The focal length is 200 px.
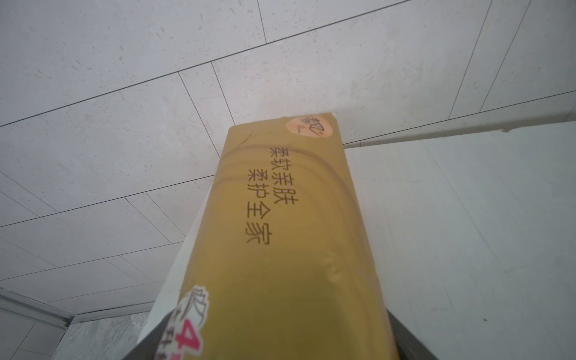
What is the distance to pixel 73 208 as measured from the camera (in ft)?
1.114

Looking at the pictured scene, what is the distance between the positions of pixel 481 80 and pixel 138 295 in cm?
80.0

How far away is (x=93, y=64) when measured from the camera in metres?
0.207

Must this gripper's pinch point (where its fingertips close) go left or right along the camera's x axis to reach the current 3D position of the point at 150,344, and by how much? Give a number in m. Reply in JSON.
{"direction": "left", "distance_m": 0.042}

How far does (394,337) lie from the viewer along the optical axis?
0.222ft

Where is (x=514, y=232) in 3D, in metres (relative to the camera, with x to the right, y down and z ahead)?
(0.156, 0.026, 0.133)

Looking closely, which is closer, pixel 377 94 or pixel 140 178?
pixel 377 94

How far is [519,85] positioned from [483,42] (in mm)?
81

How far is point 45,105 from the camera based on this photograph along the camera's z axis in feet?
0.759

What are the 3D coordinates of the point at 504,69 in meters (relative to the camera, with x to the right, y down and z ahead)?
(0.254, -0.127, 0.227)

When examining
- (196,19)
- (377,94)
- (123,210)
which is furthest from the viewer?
(123,210)

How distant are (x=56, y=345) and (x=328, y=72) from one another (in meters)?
0.919

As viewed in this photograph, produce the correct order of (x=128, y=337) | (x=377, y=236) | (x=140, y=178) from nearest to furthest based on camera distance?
(x=377, y=236) → (x=140, y=178) → (x=128, y=337)

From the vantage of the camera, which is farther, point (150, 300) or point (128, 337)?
point (150, 300)

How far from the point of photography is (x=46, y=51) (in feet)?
0.651

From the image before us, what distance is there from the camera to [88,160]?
28.2 centimetres

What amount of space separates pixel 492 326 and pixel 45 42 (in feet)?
1.317

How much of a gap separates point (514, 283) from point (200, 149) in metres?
0.311

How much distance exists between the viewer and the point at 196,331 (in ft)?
0.215

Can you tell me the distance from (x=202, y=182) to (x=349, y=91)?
239 mm

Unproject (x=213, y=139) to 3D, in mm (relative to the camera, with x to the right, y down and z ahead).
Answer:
(-88, -63, 270)

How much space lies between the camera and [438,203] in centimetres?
16.1

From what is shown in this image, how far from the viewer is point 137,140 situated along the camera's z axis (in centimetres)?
26.6

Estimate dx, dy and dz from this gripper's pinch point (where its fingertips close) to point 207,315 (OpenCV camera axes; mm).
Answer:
(-25, -12, -27)

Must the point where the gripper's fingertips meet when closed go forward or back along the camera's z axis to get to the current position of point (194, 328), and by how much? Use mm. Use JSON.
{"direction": "back", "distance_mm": 29}

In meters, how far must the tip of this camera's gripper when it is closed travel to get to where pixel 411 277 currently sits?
0.091

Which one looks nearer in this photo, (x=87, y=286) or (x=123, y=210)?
(x=123, y=210)
